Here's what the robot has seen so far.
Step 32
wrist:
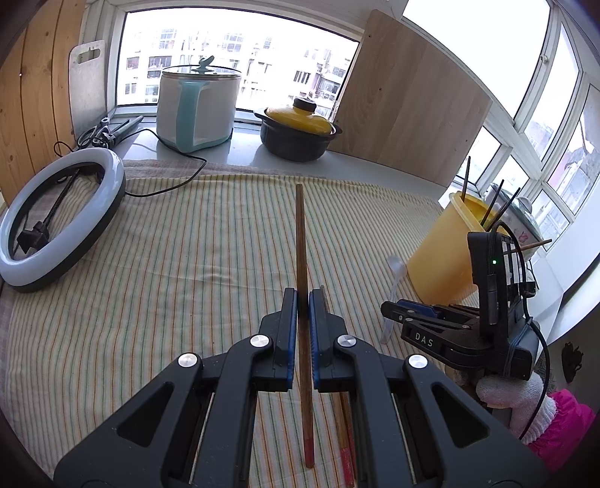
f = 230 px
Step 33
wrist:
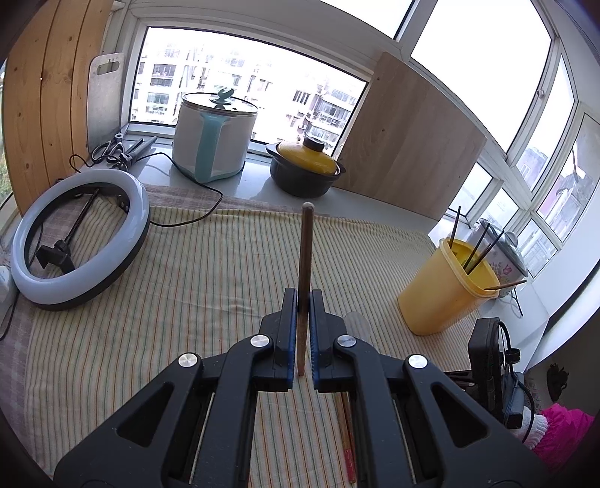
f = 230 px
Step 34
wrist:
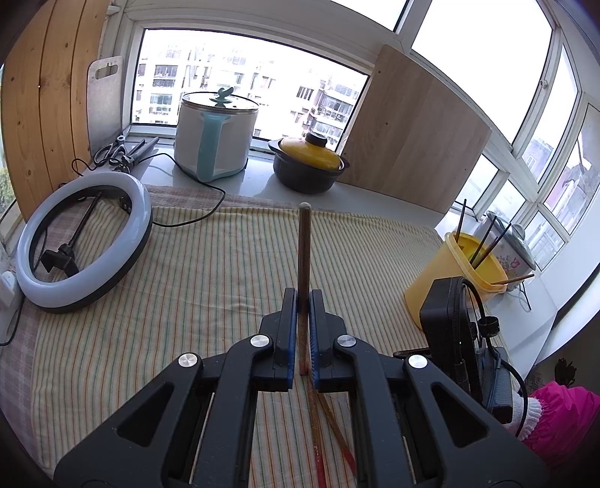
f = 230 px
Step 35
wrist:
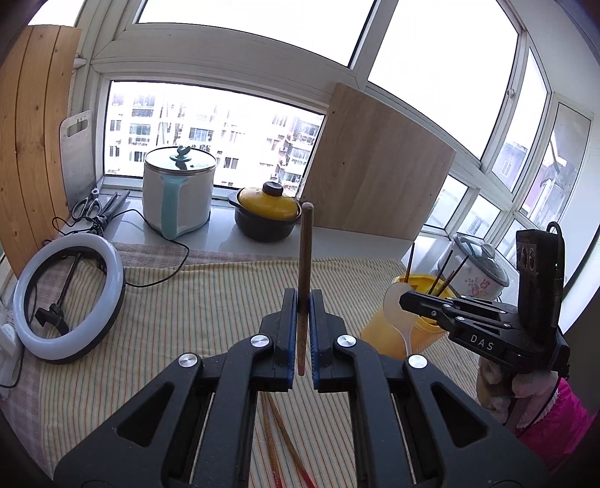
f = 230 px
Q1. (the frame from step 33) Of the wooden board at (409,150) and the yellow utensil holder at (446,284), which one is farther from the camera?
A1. the wooden board

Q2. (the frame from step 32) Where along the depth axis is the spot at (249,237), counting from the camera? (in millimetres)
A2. 280 millimeters

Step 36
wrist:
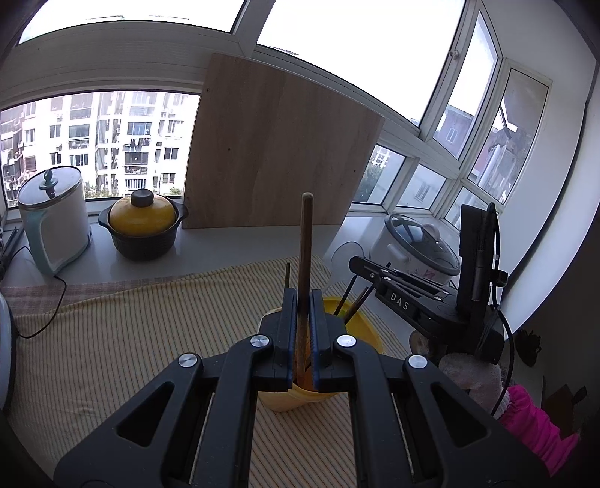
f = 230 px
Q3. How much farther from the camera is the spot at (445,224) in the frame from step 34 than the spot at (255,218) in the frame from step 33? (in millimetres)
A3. 329 millimeters

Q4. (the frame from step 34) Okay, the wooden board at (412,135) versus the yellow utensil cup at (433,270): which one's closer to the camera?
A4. the yellow utensil cup

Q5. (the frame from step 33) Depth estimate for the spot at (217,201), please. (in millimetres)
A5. 394 millimeters

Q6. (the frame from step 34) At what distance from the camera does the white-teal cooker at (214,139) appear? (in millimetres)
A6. 341 millimeters

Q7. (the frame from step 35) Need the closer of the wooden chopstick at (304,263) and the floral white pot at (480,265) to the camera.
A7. the wooden chopstick

